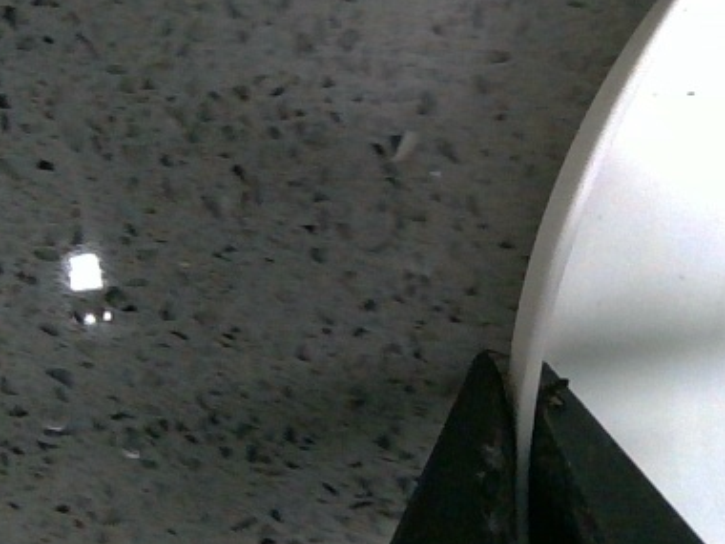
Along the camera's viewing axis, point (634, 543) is 2.6 in out.
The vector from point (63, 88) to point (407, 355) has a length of 2.2 in.
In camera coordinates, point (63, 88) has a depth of 3.7 in.
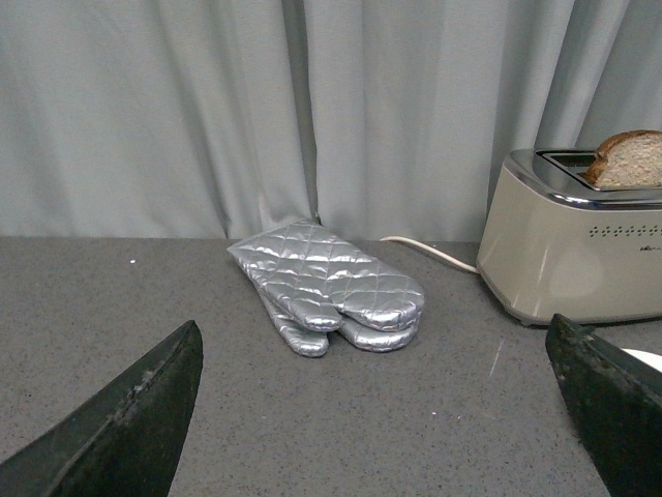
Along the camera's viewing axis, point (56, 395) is 16.2 in out.
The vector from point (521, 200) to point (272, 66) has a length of 13.6 in.
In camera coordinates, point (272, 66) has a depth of 20.6 in.
